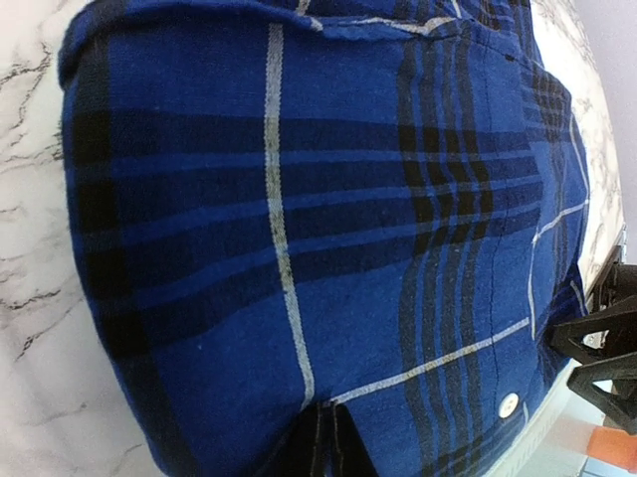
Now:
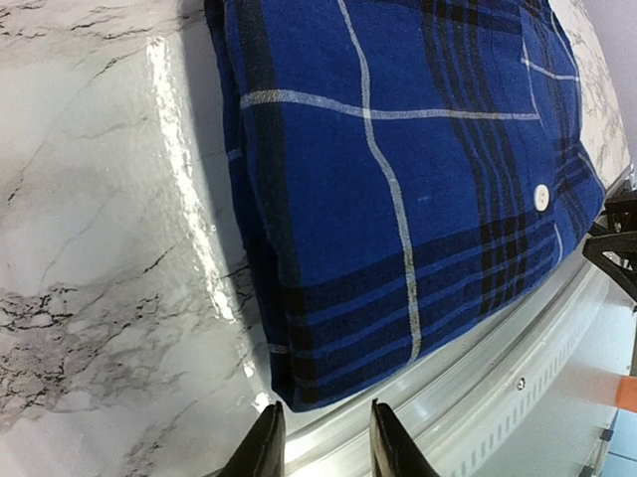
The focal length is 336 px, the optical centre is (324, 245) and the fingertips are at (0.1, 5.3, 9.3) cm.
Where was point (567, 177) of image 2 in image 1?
[553, 318]
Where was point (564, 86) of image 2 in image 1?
[571, 222]
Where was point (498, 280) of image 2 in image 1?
out of view
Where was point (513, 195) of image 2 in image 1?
[470, 426]
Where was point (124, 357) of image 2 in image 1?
out of view
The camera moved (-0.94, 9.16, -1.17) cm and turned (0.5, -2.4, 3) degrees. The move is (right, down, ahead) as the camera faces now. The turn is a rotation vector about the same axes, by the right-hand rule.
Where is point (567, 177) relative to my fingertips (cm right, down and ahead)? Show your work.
Match in image 1: (553, 318)
Lens distortion: too large to triangulate
Estimated depth ≈ 18.5 cm
Right of the camera ≈ 16.6 cm
Down from the camera ≈ -4.6 cm
From the fingertips = (right, down, depth) - fingertips = (16.6, -4.6, 18.5) - (0.1, 5.3, 9.3) = (16.5, -9.9, 9.2) cm
Would closing now pinch that exact spot? no
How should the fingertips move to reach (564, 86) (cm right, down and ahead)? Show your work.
Match in image 1: (571, 222)
Lens distortion: too large to triangulate
Estimated depth ≈ 17.9 cm
Right of the camera ≈ 17.1 cm
Down from the camera ≈ -11.3 cm
From the fingertips = (right, down, depth) - fingertips = (17.1, -11.3, 17.9) - (0.1, 5.3, 9.3) = (17.0, -16.6, 8.6) cm
Would closing now pinch that exact spot? no
